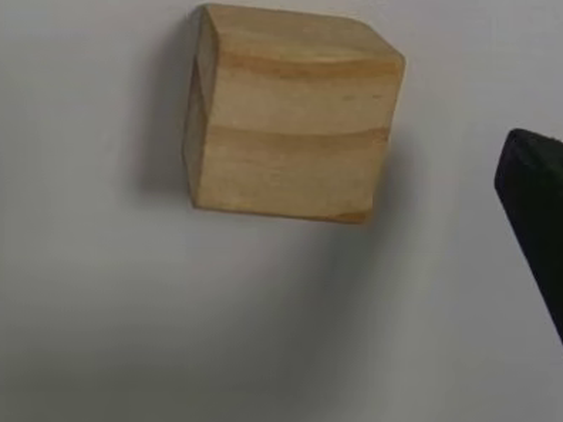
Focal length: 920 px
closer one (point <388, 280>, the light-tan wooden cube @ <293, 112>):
The light-tan wooden cube @ <293, 112>
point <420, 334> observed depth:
0.175 m
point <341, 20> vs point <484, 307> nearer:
Point <341, 20>
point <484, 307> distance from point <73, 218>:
0.075 m
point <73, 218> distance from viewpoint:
0.152 m
